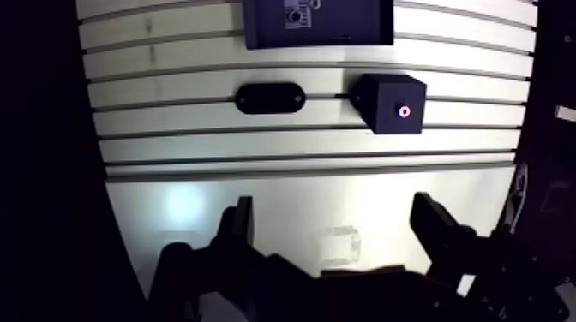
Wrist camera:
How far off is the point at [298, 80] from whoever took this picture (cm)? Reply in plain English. It's about 47.8 centimetres away.
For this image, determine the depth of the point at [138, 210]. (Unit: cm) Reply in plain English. Approximately 55.2 centimetres.
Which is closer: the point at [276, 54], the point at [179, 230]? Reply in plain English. The point at [276, 54], by the look of it.
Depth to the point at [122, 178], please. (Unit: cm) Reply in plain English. Roughly 53.4 centimetres.
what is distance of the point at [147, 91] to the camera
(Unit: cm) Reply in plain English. It's about 47.4 centimetres away.
